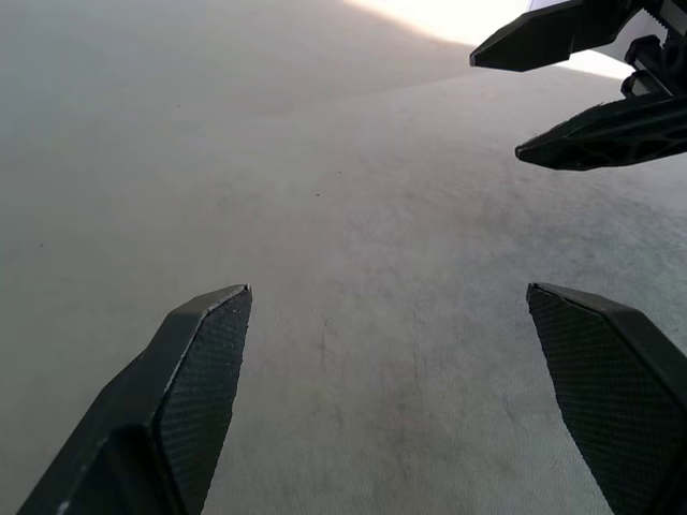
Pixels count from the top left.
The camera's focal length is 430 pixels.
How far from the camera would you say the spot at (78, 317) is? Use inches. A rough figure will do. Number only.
6
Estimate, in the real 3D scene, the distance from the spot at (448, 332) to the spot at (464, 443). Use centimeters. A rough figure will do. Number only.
4
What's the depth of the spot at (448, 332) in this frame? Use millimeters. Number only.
162
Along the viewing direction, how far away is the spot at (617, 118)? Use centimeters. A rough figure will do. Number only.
16
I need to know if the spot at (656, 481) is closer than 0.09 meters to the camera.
Yep.
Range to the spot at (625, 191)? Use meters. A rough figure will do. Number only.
0.27
